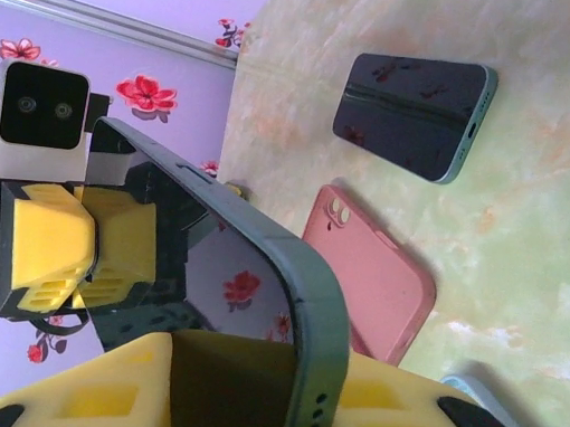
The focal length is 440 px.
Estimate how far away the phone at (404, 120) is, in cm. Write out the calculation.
Actual size ≈ 6.9 cm
Endpoints: (387, 160), (432, 61)
Apparent size = √((432 − 387)² + (160 − 61)²) = 109 px
Depth = focal length × actual size / apparent size = 440 × 6.9 / 109 = 27.9 cm
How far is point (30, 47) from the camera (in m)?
0.796
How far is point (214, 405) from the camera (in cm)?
6.9
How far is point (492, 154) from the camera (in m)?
0.228
